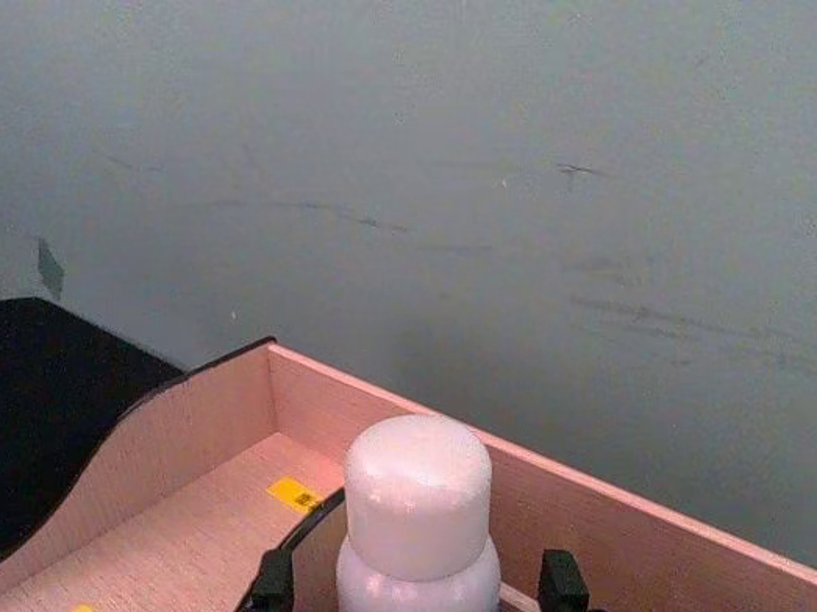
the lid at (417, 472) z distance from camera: 140 millimetres
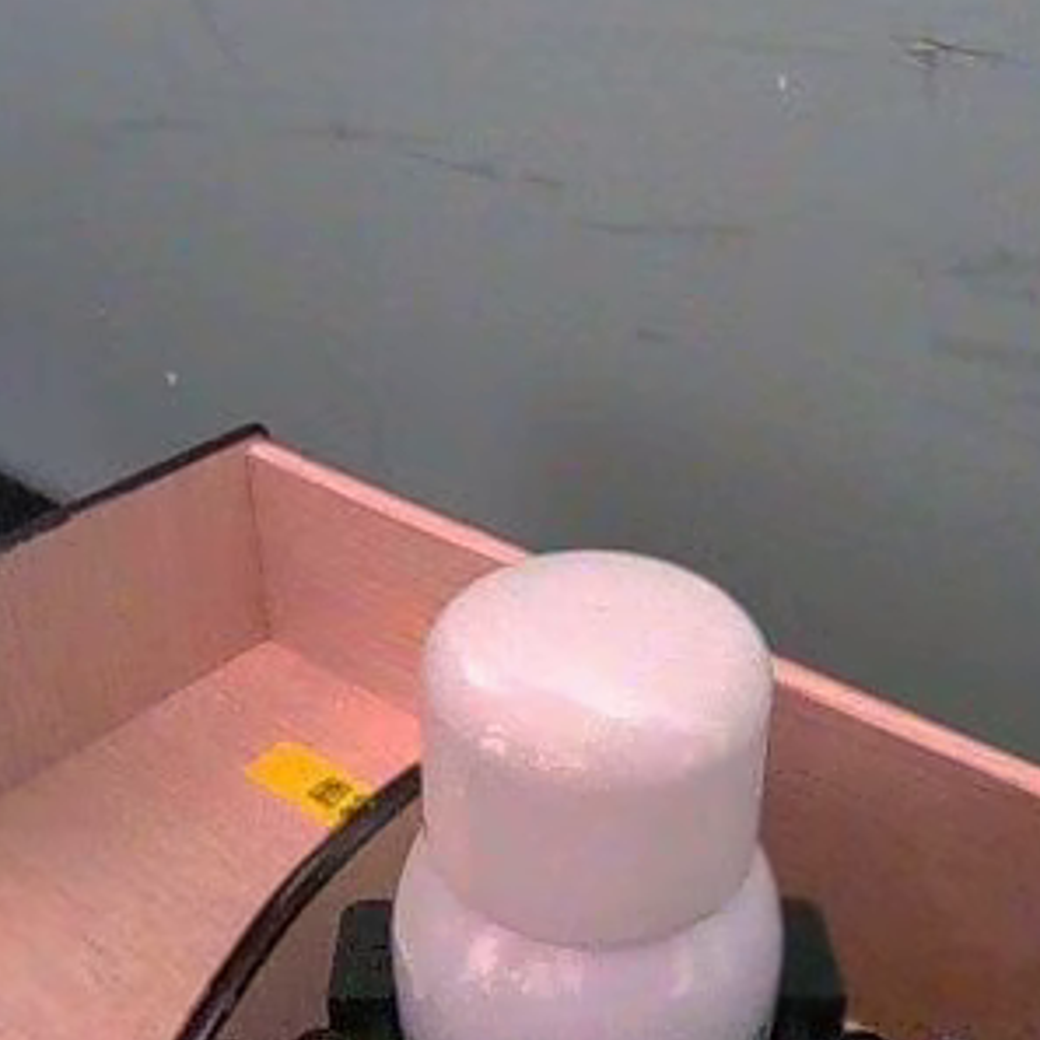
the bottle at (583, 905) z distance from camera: 126 millimetres
